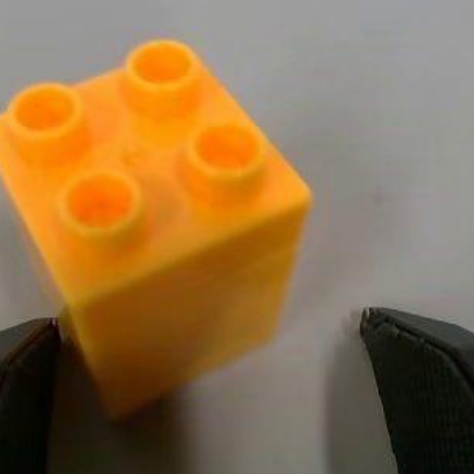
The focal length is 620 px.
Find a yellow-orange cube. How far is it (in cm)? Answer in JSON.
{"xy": [146, 247], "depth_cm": 7.4}
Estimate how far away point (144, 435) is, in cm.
9.4
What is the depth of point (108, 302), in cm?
7.3
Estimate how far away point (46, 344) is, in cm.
9.2
